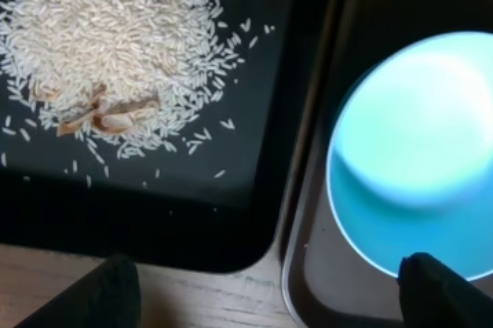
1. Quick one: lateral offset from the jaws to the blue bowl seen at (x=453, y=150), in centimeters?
Right: 10.5 centimeters.
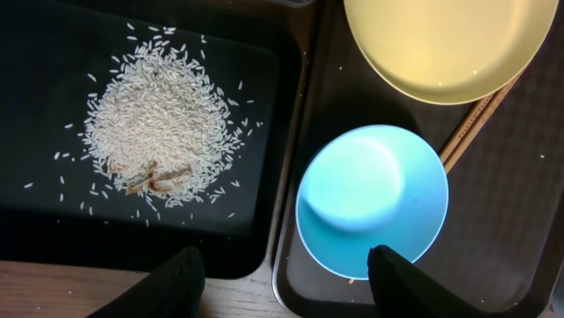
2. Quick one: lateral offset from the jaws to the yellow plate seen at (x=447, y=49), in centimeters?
Right: 14.2 centimeters.
